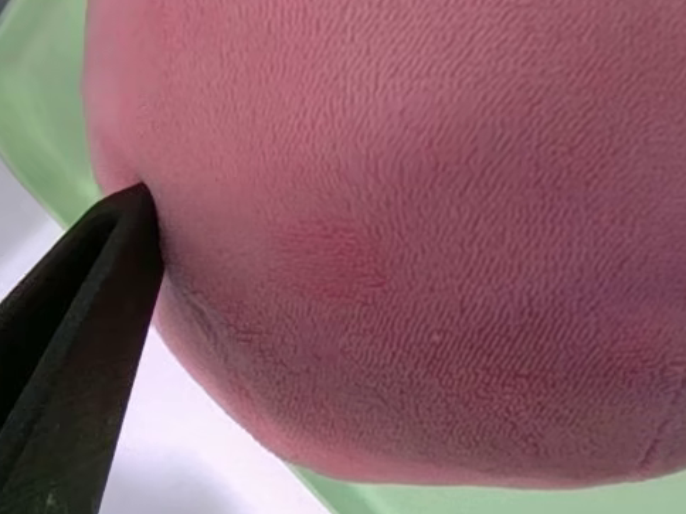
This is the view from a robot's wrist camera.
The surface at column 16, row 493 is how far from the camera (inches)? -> It's 3.1 in away.
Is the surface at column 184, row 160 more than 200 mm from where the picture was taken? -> No
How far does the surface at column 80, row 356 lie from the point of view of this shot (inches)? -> I'd estimate 3.6 in.
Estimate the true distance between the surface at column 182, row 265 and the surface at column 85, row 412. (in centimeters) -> Around 2.6 cm, point to point.
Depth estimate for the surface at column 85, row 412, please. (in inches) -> About 3.7 in.
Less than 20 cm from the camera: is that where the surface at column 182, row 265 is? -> Yes
